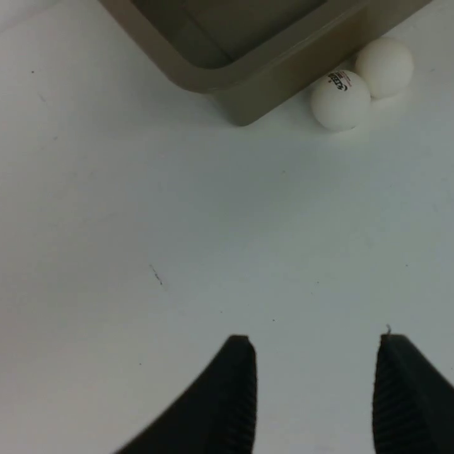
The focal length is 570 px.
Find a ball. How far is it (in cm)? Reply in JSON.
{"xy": [384, 62], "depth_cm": 38.3}
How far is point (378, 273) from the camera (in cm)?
35.5
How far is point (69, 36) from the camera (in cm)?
45.6
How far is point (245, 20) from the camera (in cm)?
45.0
